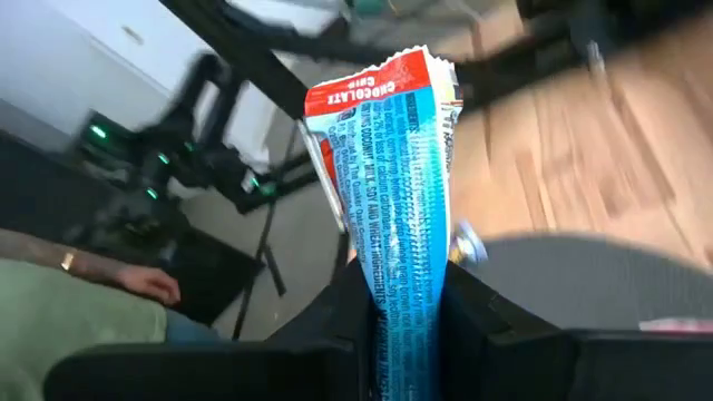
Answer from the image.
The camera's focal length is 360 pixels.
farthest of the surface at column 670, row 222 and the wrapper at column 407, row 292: The surface at column 670, row 222
